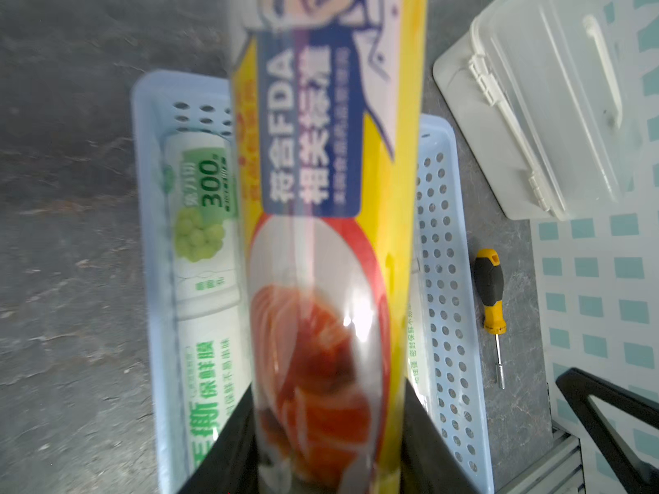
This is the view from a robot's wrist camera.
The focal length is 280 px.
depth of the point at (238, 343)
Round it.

0.20 metres

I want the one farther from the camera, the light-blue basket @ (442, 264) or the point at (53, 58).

The light-blue basket @ (442, 264)

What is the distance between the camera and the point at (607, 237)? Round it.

0.44 metres

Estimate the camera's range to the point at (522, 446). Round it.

0.42 metres

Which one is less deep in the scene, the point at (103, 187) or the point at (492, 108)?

The point at (103, 187)

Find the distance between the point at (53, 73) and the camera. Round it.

0.19 metres

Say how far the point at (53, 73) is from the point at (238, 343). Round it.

0.22 metres

